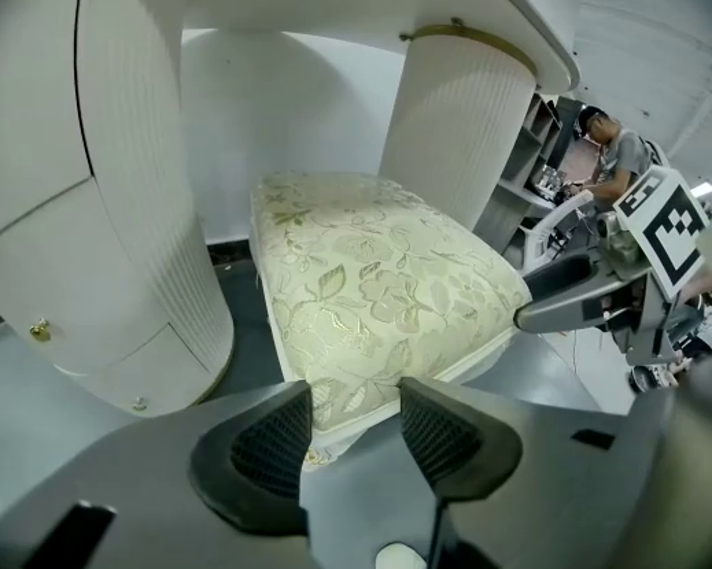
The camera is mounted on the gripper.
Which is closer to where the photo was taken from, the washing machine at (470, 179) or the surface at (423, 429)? not visible
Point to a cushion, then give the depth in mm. (373, 287), 119 mm
